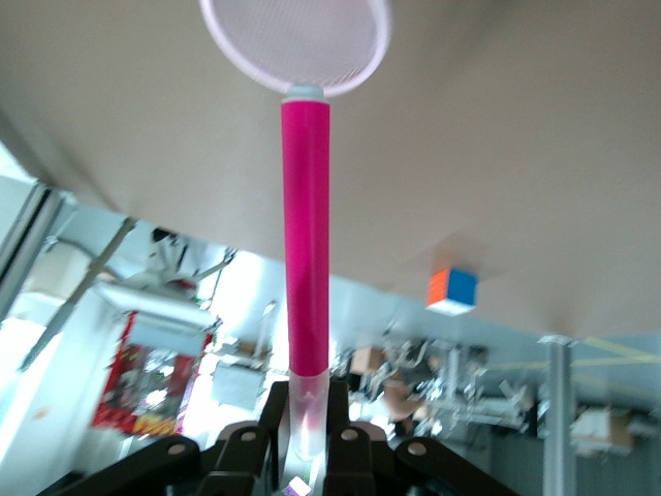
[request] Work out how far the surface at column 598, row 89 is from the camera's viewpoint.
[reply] Roughly 30.0 centimetres.
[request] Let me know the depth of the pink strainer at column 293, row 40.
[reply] Roughly 21.6 centimetres.
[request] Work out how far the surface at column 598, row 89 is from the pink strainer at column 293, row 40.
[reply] Roughly 23.8 centimetres.
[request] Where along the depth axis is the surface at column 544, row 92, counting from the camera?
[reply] Roughly 31.3 centimetres.
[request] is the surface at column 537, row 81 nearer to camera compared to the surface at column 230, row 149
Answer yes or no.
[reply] Yes.
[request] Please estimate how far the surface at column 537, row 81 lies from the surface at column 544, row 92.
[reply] Roughly 1.4 centimetres.
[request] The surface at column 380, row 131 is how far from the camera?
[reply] Roughly 40.0 centimetres.
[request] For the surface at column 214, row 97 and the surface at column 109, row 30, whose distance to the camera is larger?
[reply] The surface at column 214, row 97.
